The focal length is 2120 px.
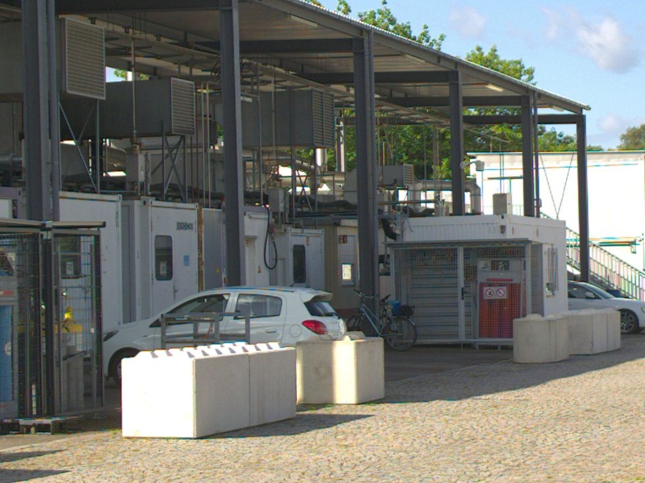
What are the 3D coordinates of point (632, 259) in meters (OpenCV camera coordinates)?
(10.90, 0.64, 74.29)

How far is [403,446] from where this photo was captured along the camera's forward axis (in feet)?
67.3

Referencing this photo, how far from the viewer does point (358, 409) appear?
84.3ft

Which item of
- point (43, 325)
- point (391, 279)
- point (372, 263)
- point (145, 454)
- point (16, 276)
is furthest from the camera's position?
point (372, 263)

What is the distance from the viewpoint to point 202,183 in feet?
135

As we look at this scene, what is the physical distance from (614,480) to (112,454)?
4.95 m

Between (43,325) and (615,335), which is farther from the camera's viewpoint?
(615,335)

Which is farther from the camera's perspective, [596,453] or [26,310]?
[26,310]

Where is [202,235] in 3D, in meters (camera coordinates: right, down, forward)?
(-2.28, -0.12, 40.35)

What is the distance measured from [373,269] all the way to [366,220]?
54.7 inches

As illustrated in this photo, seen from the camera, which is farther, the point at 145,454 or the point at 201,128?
the point at 201,128

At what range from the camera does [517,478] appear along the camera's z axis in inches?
696

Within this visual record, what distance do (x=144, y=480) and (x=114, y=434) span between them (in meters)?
5.07

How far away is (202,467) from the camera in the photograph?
60.2 feet

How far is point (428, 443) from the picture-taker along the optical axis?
20879 mm

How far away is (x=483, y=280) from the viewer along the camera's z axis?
146ft

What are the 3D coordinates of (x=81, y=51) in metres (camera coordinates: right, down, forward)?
(-4.02, -3.17, 35.59)

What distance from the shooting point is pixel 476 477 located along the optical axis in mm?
17705

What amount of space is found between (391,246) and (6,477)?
27.7 m

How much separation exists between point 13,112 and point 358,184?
19438 millimetres

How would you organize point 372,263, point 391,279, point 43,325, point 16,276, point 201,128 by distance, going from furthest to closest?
point 372,263 → point 391,279 → point 201,128 → point 43,325 → point 16,276

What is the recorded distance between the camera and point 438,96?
6072 cm

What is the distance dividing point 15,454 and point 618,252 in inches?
2219
